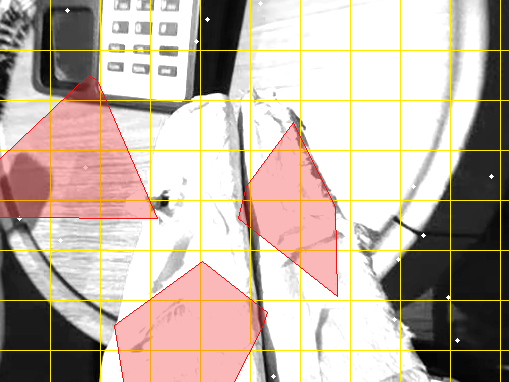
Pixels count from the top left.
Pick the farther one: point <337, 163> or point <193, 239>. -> Of the two, point <337, 163> and point <193, 239>, the farther is point <337, 163>.
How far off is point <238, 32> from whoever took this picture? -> From the lens, point <238, 32> is about 41.6 cm away.
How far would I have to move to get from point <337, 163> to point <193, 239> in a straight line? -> The real-world distance between point <337, 163> and point <193, 239> is approximately 30.0 cm.
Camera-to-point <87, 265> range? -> Measured from the camera, point <87, 265> is 47.6 cm away.
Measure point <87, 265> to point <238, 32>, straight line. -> Measured in 3D, the distance from point <87, 265> to point <238, 32> is 20.0 cm.
